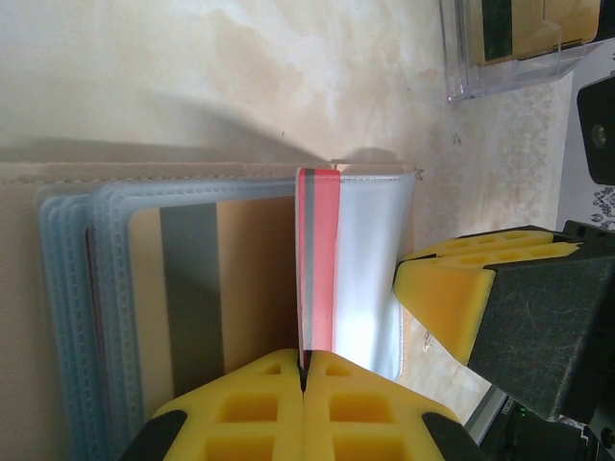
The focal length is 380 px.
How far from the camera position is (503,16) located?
0.181m

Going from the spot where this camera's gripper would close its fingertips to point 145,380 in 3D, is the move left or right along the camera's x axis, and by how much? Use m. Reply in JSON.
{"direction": "left", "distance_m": 0.031}

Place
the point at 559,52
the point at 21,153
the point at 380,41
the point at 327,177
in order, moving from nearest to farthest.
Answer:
1. the point at 21,153
2. the point at 327,177
3. the point at 380,41
4. the point at 559,52

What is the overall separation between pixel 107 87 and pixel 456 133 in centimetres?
18.9

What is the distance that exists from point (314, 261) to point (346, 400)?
3.4 centimetres

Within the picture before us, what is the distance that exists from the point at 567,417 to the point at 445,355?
0.111 m

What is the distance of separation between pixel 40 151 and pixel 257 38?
59 mm

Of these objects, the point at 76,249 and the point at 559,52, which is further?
the point at 559,52

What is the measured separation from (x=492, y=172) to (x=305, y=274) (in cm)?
23.3

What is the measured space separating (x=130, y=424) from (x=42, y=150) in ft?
0.173

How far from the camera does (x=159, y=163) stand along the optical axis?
0.268 feet

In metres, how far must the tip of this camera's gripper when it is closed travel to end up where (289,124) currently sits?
0.068

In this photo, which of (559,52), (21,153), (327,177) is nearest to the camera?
(21,153)

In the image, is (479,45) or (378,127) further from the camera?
(479,45)

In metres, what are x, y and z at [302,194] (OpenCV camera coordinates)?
(0.000, -0.009, 0.089)

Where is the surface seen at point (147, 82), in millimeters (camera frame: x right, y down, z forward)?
(-32, -31, 78)

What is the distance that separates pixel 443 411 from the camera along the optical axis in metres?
0.063

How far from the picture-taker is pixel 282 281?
0.102 m

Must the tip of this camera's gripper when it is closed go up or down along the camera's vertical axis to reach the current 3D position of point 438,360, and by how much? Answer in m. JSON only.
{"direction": "down", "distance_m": 0.044}

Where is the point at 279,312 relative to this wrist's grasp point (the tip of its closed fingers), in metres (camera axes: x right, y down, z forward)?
(-0.007, -0.013, 0.008)

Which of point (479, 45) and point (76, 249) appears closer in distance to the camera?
point (76, 249)

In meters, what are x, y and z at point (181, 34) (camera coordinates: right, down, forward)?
(-0.026, -0.044, 0.082)

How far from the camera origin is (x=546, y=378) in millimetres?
124

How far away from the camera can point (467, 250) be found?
15.4 centimetres

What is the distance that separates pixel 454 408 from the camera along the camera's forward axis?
0.269 meters

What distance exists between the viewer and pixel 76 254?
0.216ft

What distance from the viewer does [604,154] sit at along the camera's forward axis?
14.1 cm
